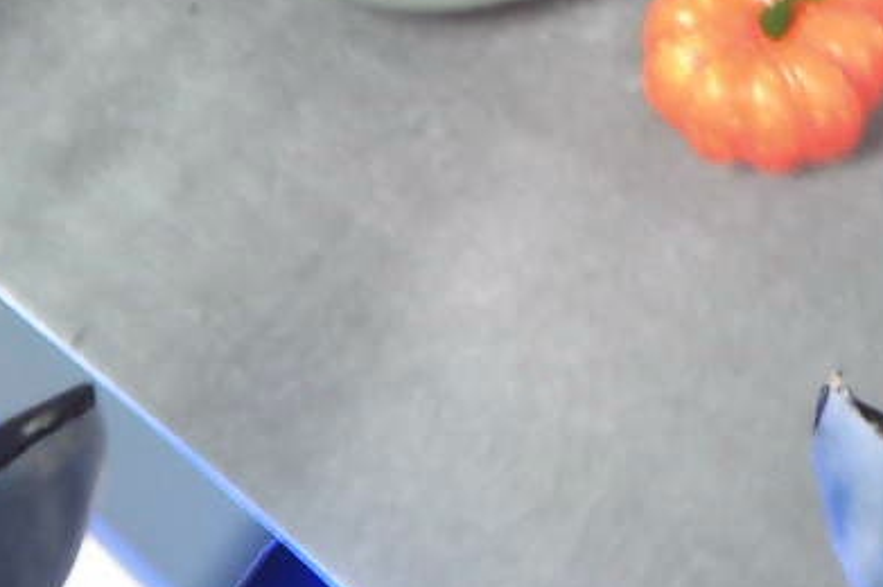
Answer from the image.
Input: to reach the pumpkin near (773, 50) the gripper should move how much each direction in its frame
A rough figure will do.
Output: right 100 millimetres, up 3 millimetres, forward 209 millimetres
